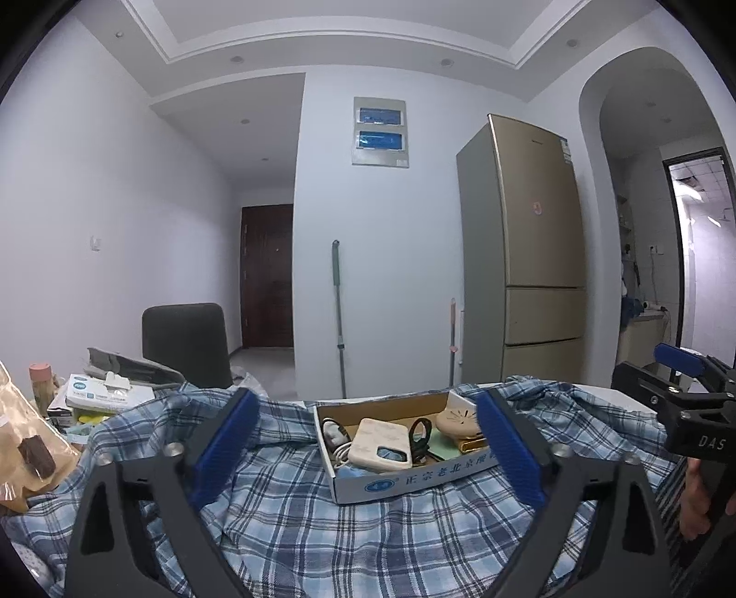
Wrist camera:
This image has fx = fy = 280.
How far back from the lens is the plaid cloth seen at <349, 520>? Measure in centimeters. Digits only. 22
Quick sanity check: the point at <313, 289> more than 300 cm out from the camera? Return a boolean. False
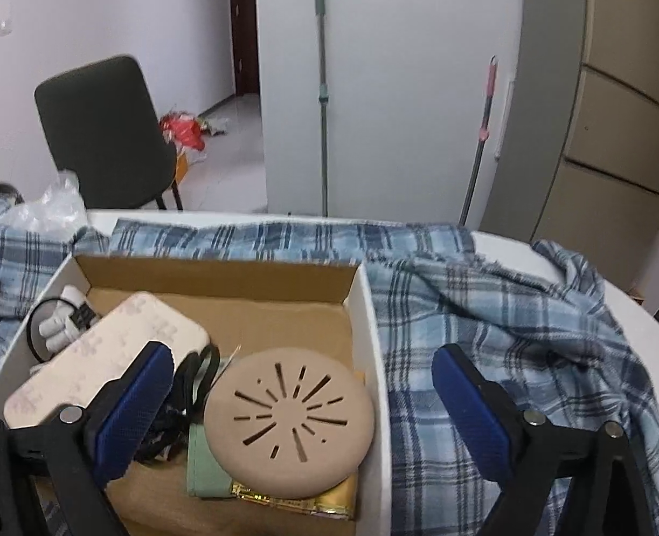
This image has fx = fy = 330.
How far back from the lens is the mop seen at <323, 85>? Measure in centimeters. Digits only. 105
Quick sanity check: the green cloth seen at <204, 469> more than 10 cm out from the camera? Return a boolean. True
